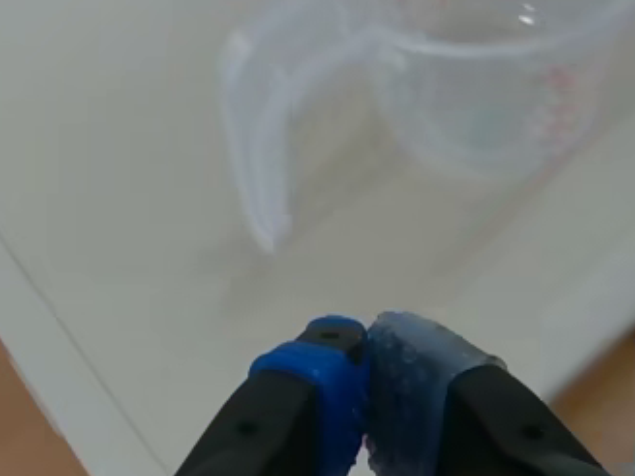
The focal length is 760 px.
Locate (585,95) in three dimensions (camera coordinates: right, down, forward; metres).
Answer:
(0.093, -0.049, 0.273)

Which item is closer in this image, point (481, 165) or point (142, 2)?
point (481, 165)

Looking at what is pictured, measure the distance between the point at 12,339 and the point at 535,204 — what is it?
0.186m

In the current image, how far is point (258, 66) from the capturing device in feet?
0.706

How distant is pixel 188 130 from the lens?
0.295 metres

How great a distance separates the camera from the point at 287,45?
0.216 m

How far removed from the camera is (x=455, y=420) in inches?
3.93

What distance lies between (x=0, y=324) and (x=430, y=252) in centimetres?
15.3

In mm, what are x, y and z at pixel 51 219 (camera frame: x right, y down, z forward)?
(-99, -7, 284)

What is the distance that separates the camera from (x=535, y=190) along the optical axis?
263mm

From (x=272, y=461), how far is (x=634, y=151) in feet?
0.714

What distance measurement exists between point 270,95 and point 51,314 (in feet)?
0.375

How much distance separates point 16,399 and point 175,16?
0.308m

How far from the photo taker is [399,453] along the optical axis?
116mm

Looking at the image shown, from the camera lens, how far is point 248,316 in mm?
257

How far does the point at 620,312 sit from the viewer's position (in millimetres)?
243

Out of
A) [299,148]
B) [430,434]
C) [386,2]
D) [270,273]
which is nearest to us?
[430,434]

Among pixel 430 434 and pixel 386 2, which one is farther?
pixel 386 2

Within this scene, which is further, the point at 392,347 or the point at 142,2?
the point at 142,2

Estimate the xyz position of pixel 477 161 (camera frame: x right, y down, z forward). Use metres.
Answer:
(0.055, -0.026, 0.270)

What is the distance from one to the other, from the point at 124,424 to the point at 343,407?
150mm

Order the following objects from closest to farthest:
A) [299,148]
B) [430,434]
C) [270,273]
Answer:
1. [430,434]
2. [270,273]
3. [299,148]

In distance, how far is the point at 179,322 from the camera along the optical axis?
25.9cm
